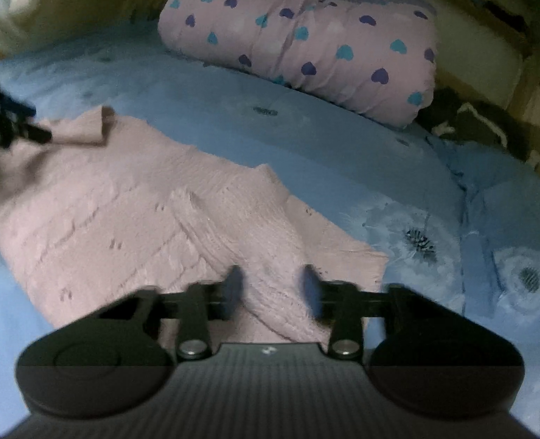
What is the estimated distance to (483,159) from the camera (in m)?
0.48

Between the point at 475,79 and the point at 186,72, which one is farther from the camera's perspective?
the point at 475,79

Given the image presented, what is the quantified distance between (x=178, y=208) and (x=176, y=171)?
7.5 centimetres

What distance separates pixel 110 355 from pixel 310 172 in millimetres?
292

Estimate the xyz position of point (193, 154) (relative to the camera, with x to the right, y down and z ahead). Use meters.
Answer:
(-0.083, -0.069, 0.266)

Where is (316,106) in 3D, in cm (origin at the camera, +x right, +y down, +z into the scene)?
(11.3, -27.3, 58.4)

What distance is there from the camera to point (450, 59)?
2.538ft

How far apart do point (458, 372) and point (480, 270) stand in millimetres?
298

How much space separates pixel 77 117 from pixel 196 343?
420 mm

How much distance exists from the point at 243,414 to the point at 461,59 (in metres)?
1.33

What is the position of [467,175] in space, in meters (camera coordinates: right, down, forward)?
(0.450, -0.097, 0.464)

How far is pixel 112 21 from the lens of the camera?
84.7cm

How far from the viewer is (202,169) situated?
251 millimetres

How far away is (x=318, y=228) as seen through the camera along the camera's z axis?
23.2 cm

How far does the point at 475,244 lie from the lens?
0.28 metres

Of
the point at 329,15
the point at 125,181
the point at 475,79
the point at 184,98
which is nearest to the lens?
the point at 125,181

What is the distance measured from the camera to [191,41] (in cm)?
63.2

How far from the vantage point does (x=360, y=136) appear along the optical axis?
505 mm

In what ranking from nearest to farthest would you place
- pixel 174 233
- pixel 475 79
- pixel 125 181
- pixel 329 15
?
1. pixel 174 233
2. pixel 125 181
3. pixel 329 15
4. pixel 475 79

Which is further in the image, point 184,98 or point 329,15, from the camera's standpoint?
point 329,15

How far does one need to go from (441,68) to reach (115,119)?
122.8 cm

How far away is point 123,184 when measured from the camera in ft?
0.63

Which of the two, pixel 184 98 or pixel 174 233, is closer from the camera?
pixel 174 233
